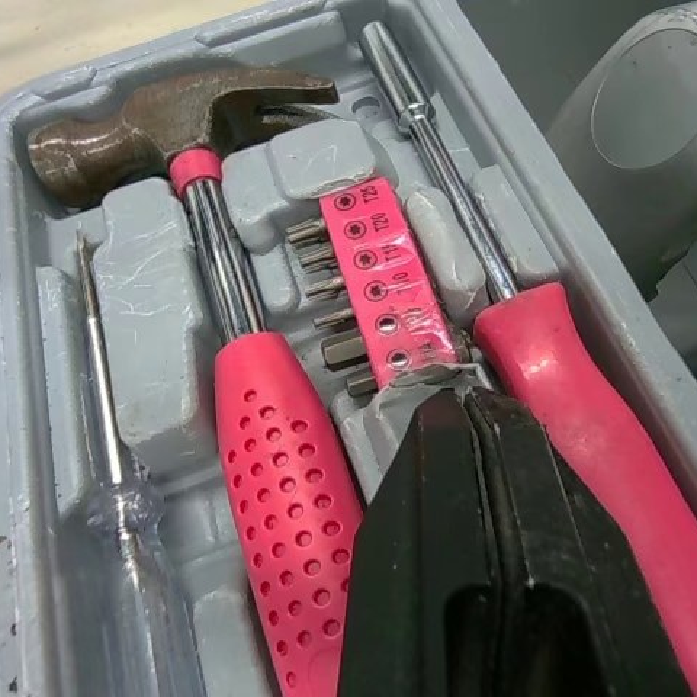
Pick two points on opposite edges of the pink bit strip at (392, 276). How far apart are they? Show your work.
Physical span ~ 1.4 cm
Endpoints: (348, 293), (422, 266)
Apparent span = sqrt((422 - 348)**2 + (293 - 266)**2) = 79 px
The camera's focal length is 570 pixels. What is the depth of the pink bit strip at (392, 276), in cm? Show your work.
Depth = focal length * physical span / apparent span = 570 * 1.4 / 79 = 10.1 cm
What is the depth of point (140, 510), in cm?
9.8
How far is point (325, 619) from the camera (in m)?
0.086
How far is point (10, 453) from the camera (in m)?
0.095
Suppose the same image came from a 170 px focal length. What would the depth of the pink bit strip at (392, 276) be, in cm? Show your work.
Depth = focal length * physical span / apparent span = 170 * 1.4 / 79 = 3.0 cm
